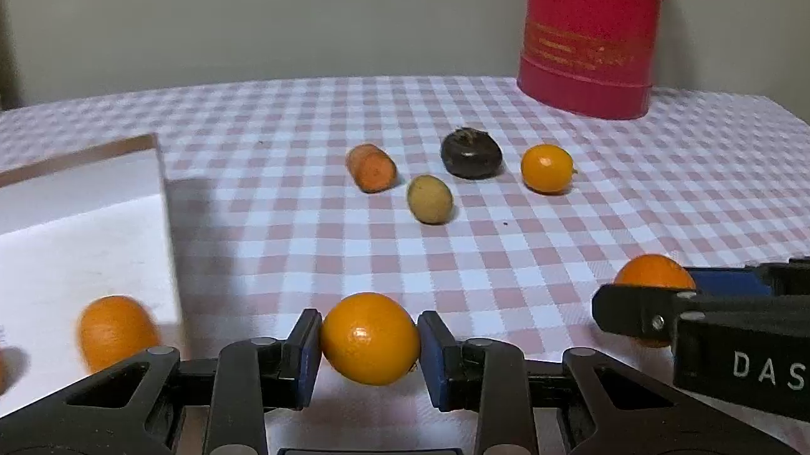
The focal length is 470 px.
> I need to know which of the smooth yellow-orange citrus fruit near (369, 338) and the pink-and-white checked tablecloth near (651, 203) is farther from the camera.
the pink-and-white checked tablecloth
> Can you tell how far the orange fruit near (116, 330) is from the camera?
6.0 inches
> Width of the smooth yellow-orange citrus fruit near (369, 338) greater than 1.8 inches? Reply YES or NO.
NO
